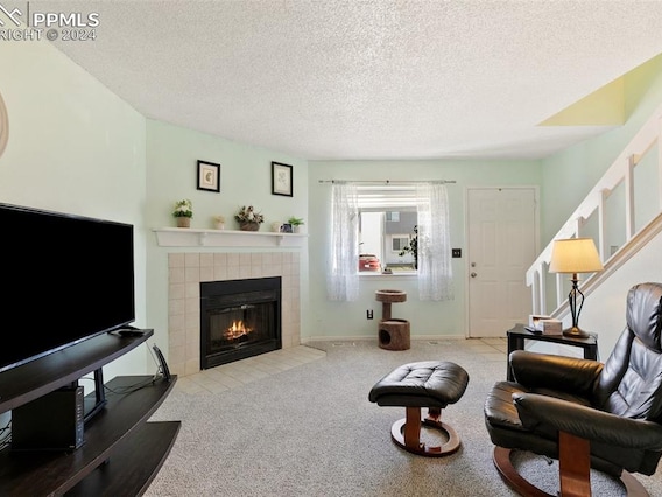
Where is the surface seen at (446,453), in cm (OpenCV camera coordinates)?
(66, 117, 189)

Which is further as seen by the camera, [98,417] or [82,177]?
[82,177]

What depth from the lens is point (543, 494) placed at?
5.07 feet

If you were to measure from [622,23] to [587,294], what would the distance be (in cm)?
188

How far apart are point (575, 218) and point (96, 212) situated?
12.5 ft

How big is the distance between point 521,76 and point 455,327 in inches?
121

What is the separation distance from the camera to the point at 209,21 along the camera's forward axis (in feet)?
5.61

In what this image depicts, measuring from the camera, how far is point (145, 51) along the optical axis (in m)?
1.96

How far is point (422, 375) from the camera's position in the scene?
2106 millimetres

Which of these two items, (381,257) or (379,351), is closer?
(379,351)

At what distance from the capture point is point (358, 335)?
4349 millimetres

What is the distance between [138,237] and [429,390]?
2572 mm

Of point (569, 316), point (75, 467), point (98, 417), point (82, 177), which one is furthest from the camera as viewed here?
point (569, 316)

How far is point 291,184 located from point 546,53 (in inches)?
109

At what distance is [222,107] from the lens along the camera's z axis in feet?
9.00

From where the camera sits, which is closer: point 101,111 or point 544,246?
point 101,111

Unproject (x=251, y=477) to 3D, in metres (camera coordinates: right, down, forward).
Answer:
(-0.42, 1.21, 1.73)

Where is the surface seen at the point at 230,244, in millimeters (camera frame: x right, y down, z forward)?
(-1084, -42, 3528)

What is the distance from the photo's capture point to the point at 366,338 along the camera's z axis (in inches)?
171

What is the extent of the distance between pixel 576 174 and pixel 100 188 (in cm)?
475

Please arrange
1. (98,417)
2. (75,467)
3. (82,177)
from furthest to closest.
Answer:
(82,177) → (98,417) → (75,467)

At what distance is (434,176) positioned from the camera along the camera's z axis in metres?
4.40

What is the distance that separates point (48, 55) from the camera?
72.4 inches
